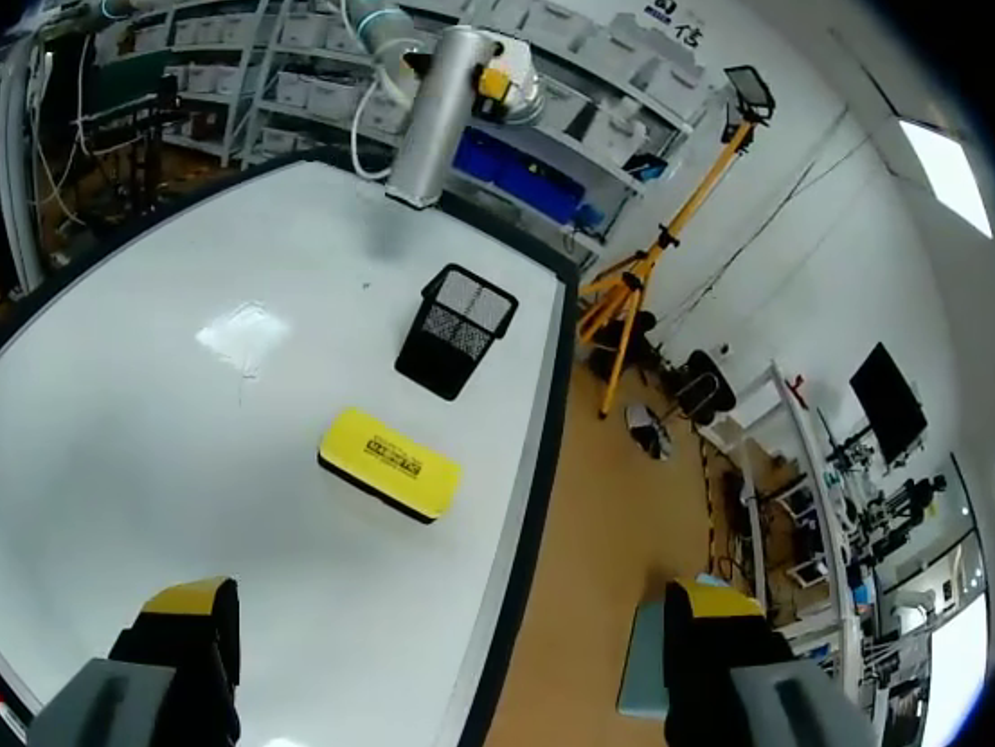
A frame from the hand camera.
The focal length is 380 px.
Query: Between the eraser at column 389, row 465 and the probe at column 427, row 126, what's the distance?
(A) 293 millimetres
(B) 139 millimetres
(C) 202 millimetres
Result: (A) 293 millimetres
Query: If I'm looking through this camera, how far away is the eraser?
(A) 532 millimetres
(B) 285 millimetres
Result: (B) 285 millimetres
